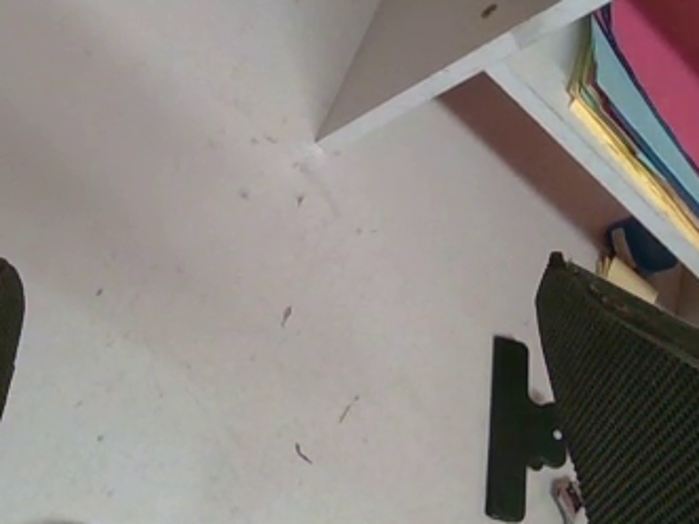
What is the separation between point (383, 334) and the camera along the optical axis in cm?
44.8

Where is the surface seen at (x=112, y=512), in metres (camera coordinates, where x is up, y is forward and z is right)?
(-0.099, 0.334, -0.094)

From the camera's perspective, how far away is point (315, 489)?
15.64 inches

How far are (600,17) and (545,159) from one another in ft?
0.60

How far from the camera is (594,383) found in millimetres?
124

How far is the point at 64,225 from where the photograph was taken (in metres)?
0.35

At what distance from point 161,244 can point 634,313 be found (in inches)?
11.38

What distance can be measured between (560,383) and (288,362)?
0.27 metres

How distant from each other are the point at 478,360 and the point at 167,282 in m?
0.20

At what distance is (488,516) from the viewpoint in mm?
462

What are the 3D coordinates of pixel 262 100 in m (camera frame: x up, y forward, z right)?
(0.086, 0.434, -0.046)

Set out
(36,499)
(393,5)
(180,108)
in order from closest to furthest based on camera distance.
(36,499), (180,108), (393,5)

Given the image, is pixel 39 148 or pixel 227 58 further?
pixel 227 58

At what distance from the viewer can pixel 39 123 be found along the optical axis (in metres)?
0.35

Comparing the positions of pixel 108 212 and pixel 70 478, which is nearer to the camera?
pixel 70 478

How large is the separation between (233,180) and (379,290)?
4.01 inches

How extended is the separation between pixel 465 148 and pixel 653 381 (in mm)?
435

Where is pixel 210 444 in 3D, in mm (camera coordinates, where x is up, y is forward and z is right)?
(-79, 368, -61)

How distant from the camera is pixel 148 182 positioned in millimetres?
379

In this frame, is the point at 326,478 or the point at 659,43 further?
the point at 659,43

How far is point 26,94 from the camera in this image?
349 mm

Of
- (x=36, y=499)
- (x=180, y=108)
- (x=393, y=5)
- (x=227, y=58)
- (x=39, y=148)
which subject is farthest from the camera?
(x=393, y=5)

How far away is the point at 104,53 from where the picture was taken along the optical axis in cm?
37.9
